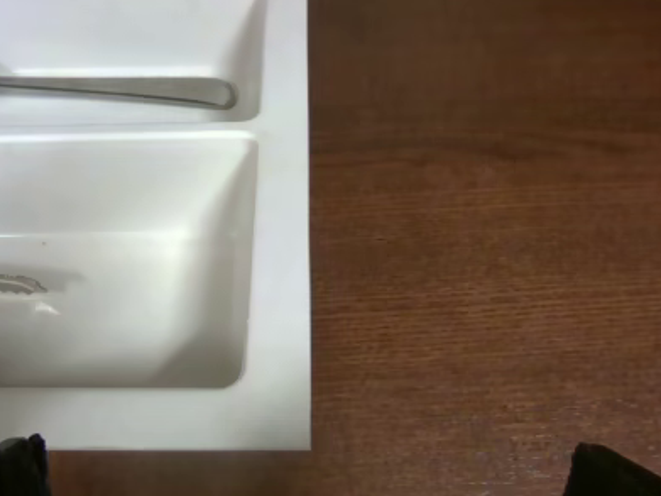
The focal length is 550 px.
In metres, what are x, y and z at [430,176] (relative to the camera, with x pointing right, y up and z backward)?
(0.045, 0.032, -0.253)

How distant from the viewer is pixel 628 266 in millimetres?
231

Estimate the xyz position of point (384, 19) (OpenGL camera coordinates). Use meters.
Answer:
(0.030, 0.130, -0.318)

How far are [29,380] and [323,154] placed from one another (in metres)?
0.156

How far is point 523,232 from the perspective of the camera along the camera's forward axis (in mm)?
238

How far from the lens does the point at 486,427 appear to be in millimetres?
192

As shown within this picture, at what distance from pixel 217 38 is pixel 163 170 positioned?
3.87 inches

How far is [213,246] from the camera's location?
0.232m

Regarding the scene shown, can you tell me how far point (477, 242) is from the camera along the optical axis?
235 millimetres

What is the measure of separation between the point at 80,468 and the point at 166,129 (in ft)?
0.399

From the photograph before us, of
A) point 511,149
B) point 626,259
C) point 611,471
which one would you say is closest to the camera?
point 611,471

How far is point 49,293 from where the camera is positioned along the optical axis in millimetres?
216

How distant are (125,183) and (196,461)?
109mm

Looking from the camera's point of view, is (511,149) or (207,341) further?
(511,149)

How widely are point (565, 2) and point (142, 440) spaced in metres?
0.331

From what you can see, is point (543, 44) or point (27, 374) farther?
point (543, 44)

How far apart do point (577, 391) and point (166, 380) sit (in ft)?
0.493

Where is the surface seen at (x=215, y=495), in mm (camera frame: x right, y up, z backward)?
(-38, -81, -175)

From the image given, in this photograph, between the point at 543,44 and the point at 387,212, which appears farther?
the point at 543,44

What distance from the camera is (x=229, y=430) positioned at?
0.141m

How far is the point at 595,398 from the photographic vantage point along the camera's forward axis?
200mm

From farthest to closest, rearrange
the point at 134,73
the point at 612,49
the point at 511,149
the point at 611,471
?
the point at 612,49 > the point at 134,73 > the point at 511,149 > the point at 611,471

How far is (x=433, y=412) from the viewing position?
0.194 metres
